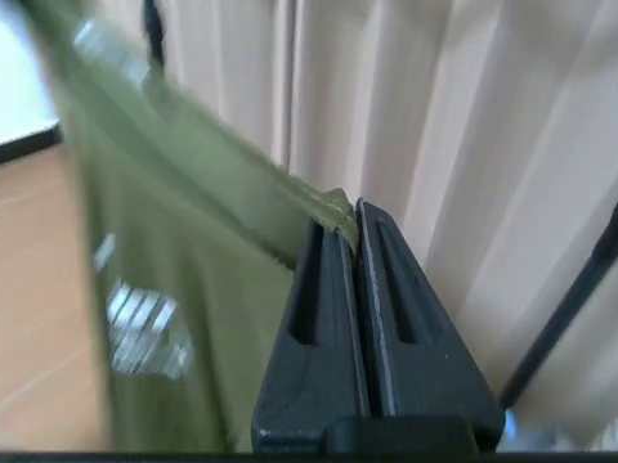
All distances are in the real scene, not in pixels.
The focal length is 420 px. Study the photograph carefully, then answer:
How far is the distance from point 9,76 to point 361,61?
1.448 meters

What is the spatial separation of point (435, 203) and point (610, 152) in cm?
31.0

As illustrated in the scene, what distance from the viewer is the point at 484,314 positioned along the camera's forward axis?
2.884 ft

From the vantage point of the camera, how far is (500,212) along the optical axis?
2.341ft

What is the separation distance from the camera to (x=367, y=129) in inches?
31.42

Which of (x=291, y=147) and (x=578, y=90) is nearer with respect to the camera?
(x=578, y=90)

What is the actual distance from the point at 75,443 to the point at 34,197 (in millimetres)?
963

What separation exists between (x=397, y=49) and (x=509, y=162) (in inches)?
9.96

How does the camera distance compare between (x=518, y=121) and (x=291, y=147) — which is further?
(x=291, y=147)

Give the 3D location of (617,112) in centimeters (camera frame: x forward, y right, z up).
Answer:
(54.9, 41.4, 16.0)

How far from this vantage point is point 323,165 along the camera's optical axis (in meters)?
0.898

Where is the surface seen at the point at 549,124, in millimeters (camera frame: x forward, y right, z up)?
(596, 347, 155)

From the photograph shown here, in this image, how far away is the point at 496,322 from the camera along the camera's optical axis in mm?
870

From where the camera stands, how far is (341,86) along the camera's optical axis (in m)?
0.788

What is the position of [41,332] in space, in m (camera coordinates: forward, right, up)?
(1.125, -0.709, -0.269)

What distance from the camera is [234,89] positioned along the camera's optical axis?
867mm

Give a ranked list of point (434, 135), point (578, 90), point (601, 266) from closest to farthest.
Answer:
point (601, 266) → point (578, 90) → point (434, 135)

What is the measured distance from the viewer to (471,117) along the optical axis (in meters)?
0.693

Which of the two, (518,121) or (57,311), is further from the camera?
(57,311)

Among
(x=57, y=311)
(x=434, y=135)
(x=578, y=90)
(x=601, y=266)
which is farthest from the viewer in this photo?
(x=57, y=311)

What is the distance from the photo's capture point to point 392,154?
76.4cm

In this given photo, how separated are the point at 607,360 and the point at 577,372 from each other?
0.062 metres

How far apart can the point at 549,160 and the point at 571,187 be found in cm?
5.6
